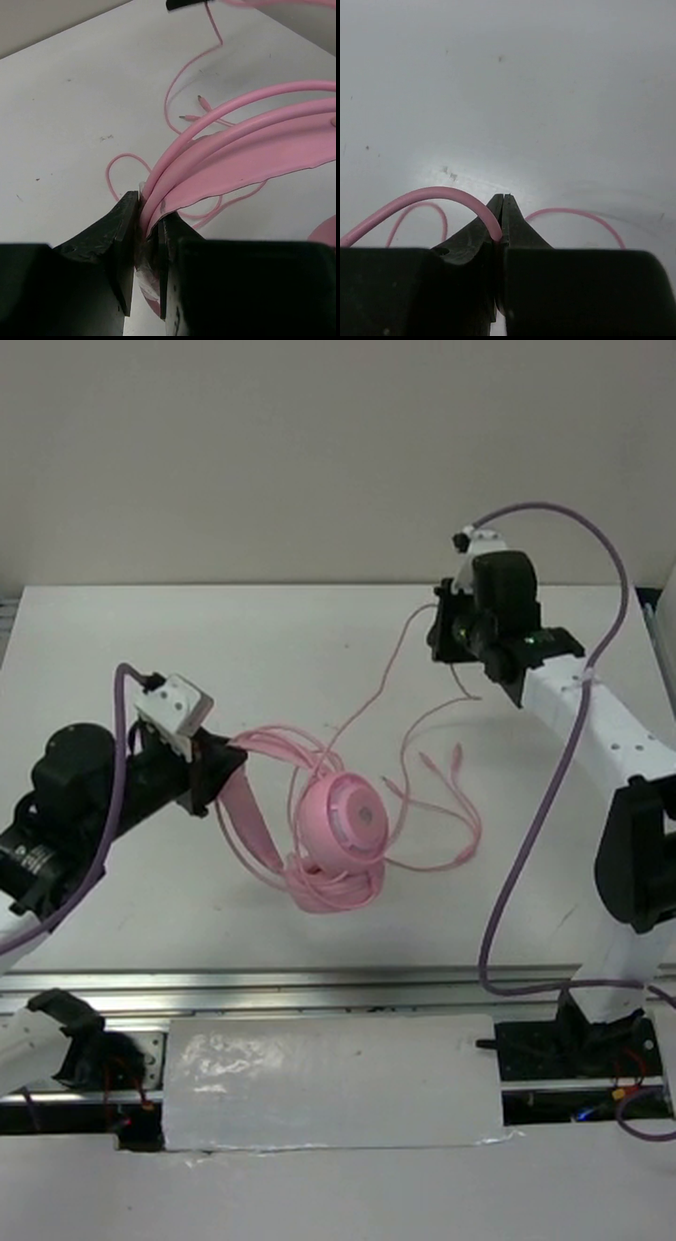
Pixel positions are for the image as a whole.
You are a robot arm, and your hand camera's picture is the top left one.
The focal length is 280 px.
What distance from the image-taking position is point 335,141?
104mm

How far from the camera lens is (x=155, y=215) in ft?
0.379

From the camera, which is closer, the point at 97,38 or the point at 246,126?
the point at 246,126

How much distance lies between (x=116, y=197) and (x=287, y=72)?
47.1 centimetres

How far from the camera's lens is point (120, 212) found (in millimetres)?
106

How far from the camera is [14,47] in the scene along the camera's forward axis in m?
0.581

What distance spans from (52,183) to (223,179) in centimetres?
39.5

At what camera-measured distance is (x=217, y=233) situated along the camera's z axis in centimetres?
42.5

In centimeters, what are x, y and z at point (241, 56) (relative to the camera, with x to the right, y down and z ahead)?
(16.7, -25.6, 63.5)

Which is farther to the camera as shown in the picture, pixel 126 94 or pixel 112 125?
pixel 126 94

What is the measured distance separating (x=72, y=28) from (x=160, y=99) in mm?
299

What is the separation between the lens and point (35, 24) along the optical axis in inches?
22.82

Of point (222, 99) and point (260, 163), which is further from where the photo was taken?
point (222, 99)

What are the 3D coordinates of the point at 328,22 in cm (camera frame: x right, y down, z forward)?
(38.7, -35.2, 67.3)

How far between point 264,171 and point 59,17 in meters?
0.667

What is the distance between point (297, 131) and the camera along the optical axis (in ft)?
0.359

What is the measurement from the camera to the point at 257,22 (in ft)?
2.309

